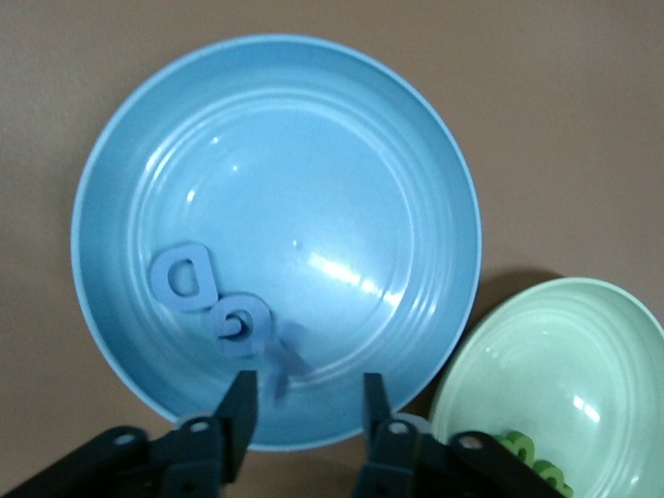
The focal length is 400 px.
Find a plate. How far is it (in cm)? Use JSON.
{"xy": [277, 158], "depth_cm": 20.7}
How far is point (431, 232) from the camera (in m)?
0.228
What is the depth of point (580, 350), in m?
0.266
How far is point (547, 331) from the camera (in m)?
0.256
